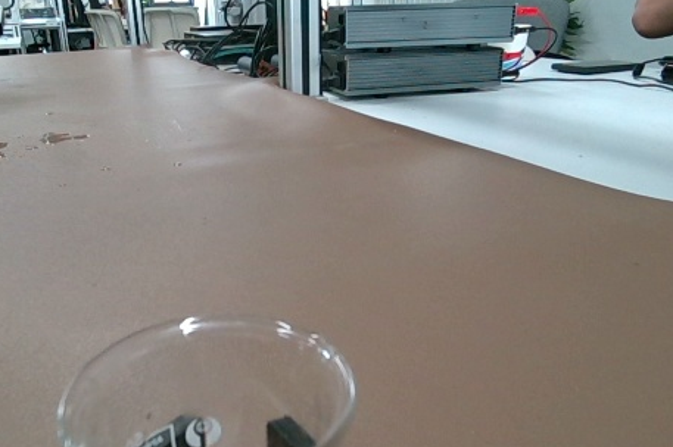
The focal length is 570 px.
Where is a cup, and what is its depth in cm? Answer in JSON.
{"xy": [167, 418], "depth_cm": 13.4}
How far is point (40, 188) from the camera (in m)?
0.413
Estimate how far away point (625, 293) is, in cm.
24.4
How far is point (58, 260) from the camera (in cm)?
29.4
